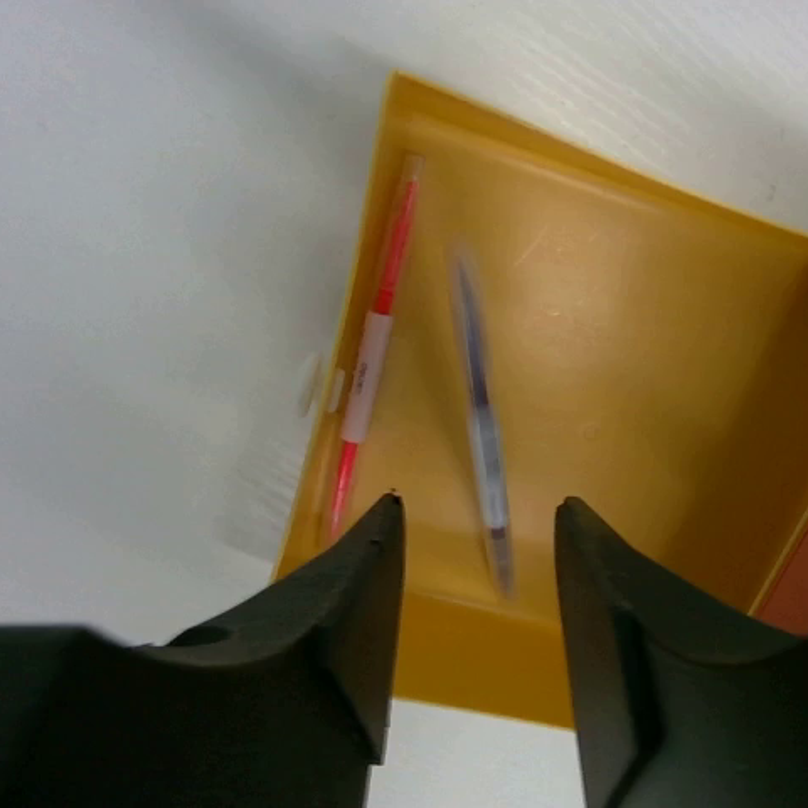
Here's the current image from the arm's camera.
Q: how much further does the gripper need to advance to be level with the grey pen at (x=489, y=470)
Tell me briefly.
A: That'd be 2.8 inches.
Q: Tell me if the tool tip is pointed at the red pen at (x=376, y=327) with no more than 1 inch of miss. (Y/N)
A: N
Q: find the forward offset of the red pen at (x=376, y=327) from the fingertips along the gripper's pointing direction
Tell me briefly.
A: 3.6 inches.
Q: How big is the sideways gap from the hand to the grey pen at (x=489, y=470), and which way? Tell me briefly.
A: It's 0.1 inches right.
